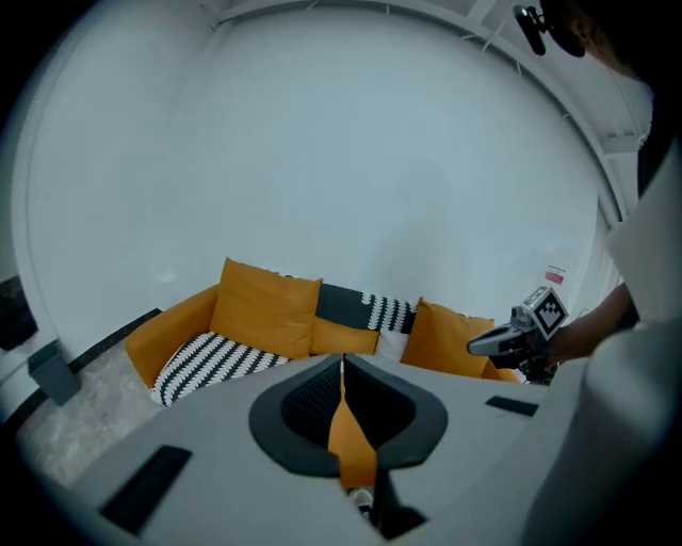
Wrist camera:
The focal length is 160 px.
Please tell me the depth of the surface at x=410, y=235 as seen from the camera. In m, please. Looks like 0.765 meters.
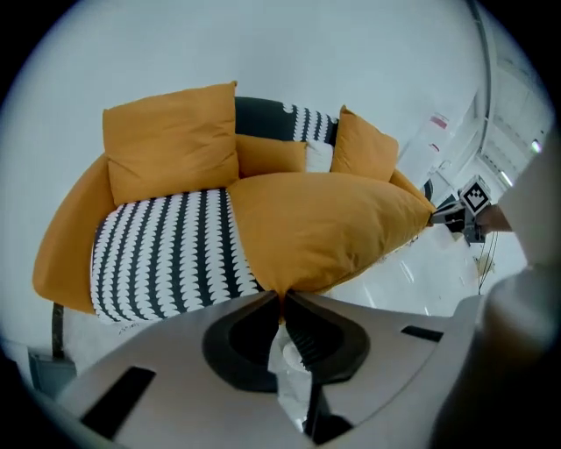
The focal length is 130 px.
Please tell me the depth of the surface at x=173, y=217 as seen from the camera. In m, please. Looks like 0.337 meters.
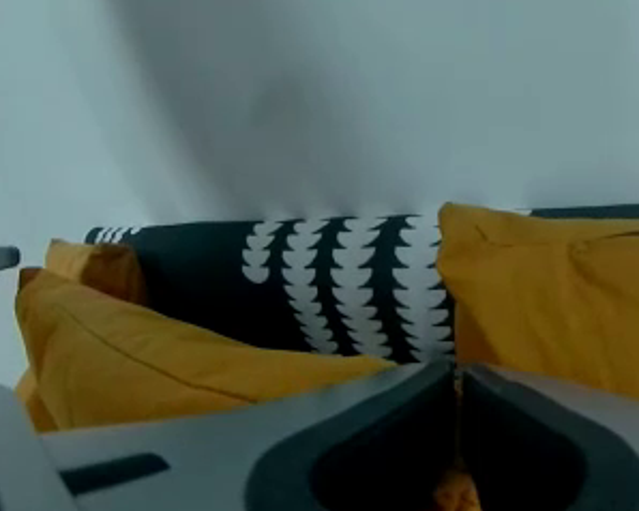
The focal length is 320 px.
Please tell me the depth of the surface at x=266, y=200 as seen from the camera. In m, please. Looks like 0.384 meters.
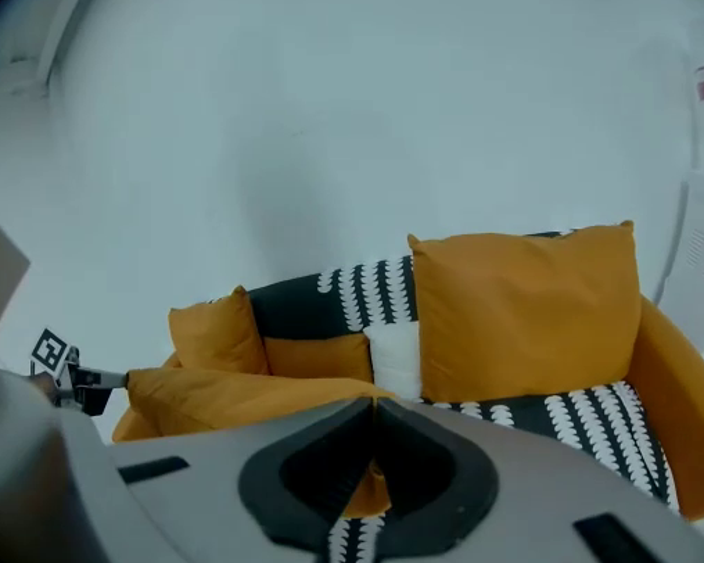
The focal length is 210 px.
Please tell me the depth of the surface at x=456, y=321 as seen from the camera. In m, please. Looks like 0.345 meters.
